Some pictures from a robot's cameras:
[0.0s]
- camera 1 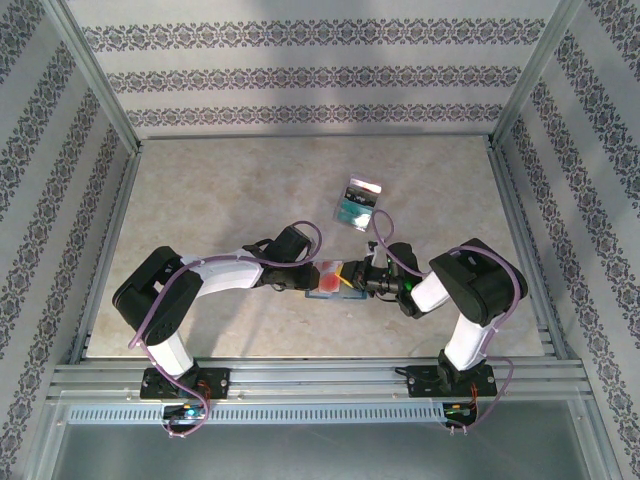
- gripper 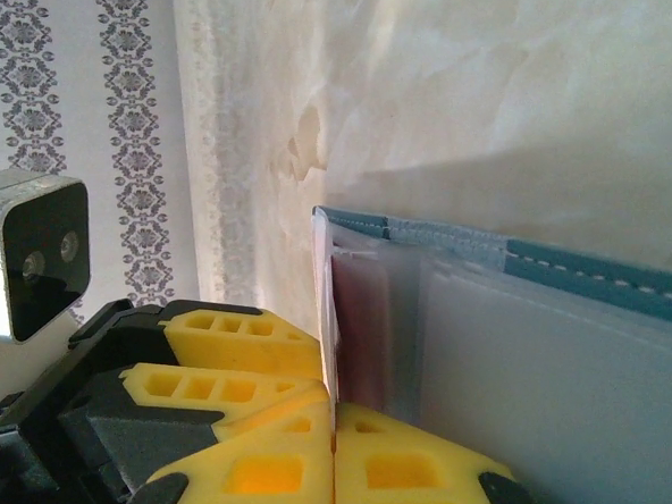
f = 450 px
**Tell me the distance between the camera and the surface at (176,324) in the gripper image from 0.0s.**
6.6 inches

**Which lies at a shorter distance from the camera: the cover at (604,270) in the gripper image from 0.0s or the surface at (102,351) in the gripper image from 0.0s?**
the cover at (604,270) in the gripper image from 0.0s

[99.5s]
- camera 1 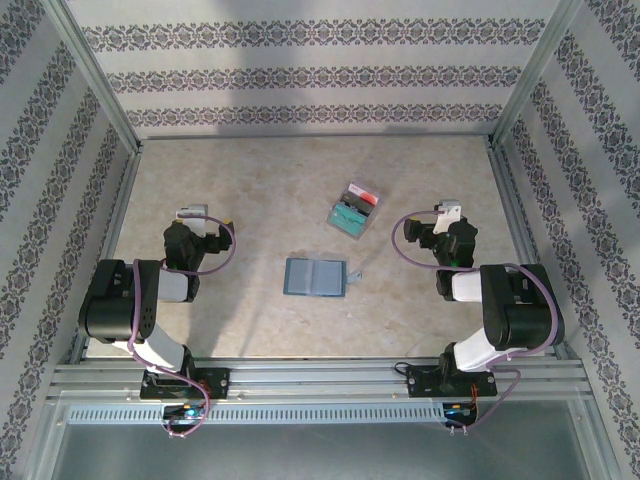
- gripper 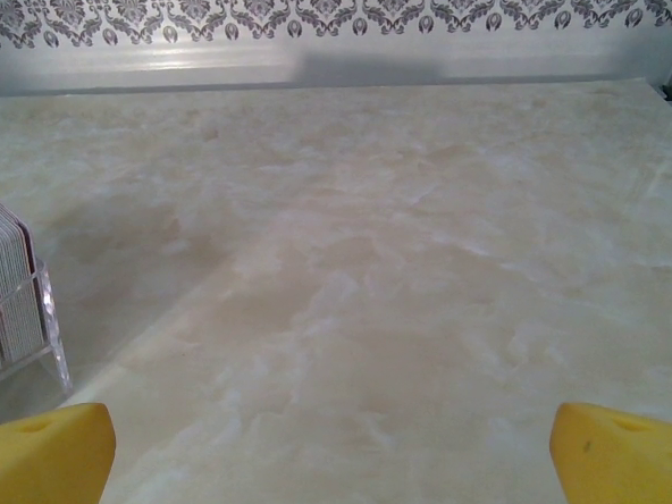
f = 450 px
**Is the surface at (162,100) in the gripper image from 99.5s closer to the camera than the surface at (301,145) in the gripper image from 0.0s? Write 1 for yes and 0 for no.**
0

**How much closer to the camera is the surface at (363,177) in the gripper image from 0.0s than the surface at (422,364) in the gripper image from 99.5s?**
2.6 inches

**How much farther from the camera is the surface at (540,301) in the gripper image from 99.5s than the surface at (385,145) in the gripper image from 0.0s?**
4.0 inches

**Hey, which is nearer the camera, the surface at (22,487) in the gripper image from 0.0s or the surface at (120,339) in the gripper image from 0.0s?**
the surface at (22,487) in the gripper image from 0.0s

